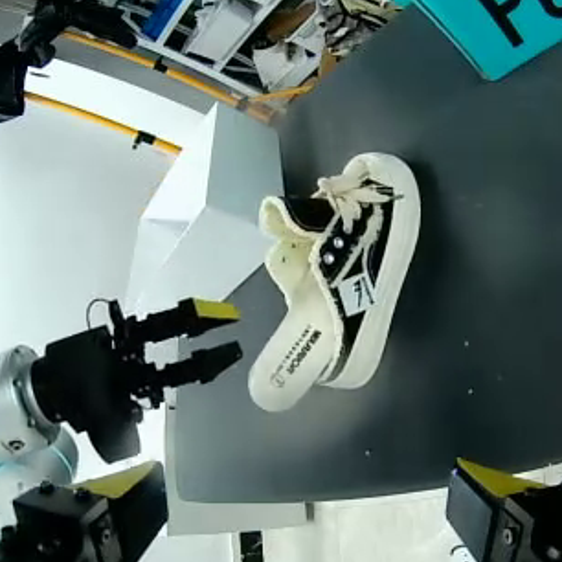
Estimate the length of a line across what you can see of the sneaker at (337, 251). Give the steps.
True size ≈ 20.9 cm
Opposite edges: (329, 386), (342, 173)
Size in the image = √((342 − 329)² + (386 − 173)²) = 213 px
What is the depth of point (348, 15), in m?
1.318
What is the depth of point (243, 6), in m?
1.593
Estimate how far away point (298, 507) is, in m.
1.394
